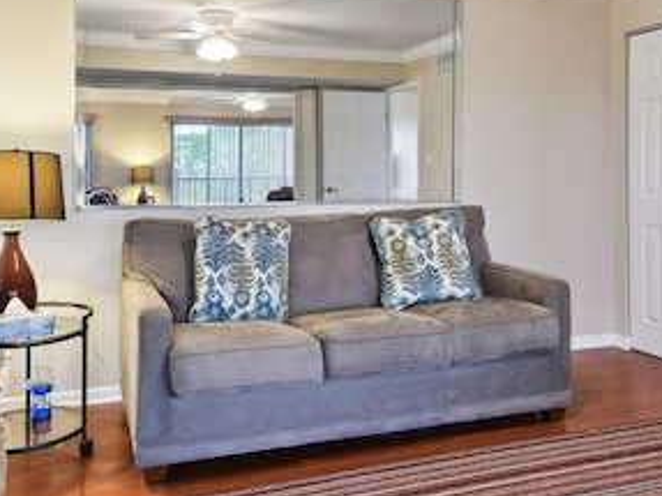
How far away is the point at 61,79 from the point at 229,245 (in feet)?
3.79

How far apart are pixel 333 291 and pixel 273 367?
30.3 inches

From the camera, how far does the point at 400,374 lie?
2853 millimetres

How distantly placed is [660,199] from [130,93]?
3044 mm

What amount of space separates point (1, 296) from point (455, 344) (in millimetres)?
1805

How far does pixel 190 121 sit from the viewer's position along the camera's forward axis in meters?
3.50

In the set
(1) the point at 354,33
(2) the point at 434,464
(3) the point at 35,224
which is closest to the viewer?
(2) the point at 434,464

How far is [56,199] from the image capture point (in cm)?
277

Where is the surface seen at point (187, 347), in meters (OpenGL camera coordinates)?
(-0.51, -0.35, -2.49)

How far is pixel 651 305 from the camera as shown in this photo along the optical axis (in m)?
4.26

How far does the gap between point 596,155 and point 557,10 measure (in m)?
0.93

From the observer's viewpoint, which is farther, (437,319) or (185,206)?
(185,206)

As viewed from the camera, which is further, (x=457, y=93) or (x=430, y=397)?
(x=457, y=93)

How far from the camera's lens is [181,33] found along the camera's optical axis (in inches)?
137

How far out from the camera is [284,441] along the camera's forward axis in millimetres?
2688

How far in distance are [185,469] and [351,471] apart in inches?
24.8

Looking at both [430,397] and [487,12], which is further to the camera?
[487,12]

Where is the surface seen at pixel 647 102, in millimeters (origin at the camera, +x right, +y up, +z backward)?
(1871, 873, -4174)

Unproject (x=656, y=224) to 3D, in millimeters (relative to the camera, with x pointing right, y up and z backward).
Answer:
(1905, 147, -4185)

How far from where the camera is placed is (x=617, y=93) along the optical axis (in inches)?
171

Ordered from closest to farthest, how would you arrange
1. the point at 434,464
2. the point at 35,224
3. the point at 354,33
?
the point at 434,464 → the point at 35,224 → the point at 354,33

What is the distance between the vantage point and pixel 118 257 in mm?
3371

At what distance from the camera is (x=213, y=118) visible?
3.54m
